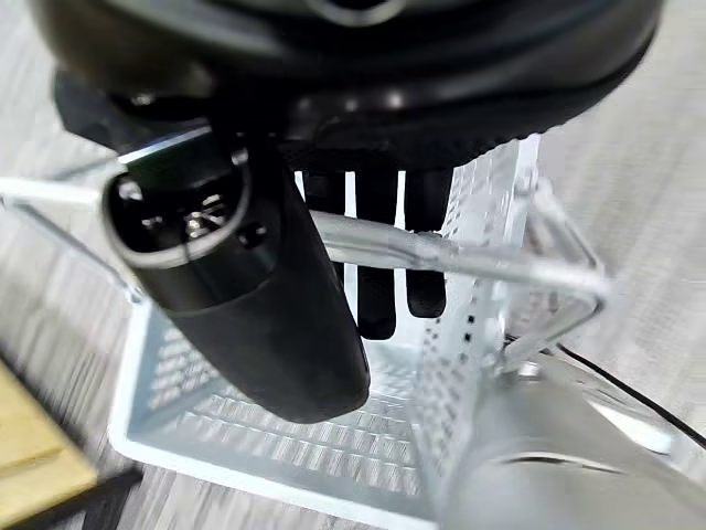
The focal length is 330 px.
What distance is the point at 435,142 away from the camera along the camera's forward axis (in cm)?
6.5

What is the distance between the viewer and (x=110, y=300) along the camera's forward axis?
3.093ft

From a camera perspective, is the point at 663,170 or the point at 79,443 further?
the point at 79,443

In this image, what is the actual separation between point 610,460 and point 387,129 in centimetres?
19.8

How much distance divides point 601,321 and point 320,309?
630 millimetres

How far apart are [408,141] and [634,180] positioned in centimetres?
66.5

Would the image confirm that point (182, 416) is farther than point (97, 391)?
No

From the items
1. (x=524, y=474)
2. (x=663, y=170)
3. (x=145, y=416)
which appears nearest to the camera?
(x=524, y=474)

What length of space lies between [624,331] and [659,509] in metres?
0.51

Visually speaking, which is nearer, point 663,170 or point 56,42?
point 56,42

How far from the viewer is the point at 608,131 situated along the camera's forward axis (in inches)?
21.83

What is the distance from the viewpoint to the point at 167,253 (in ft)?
0.18

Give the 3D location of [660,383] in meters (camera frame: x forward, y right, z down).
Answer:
(0.511, 0.478, 0.170)

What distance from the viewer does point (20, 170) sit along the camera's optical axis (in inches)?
45.85

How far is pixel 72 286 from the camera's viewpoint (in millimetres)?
1006

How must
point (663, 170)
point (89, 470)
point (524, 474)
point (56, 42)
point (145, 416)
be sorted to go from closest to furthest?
point (56, 42)
point (524, 474)
point (145, 416)
point (663, 170)
point (89, 470)

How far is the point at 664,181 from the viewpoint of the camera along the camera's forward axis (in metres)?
0.53

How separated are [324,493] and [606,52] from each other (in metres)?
0.28

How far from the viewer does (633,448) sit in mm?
178

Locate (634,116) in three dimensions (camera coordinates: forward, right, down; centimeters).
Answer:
(54.3, 46.5, -25.9)

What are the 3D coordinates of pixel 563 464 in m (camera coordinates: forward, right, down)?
(0.164, 0.105, 0.094)

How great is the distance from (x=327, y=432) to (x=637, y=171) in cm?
62.3

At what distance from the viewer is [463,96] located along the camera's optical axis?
0.178ft
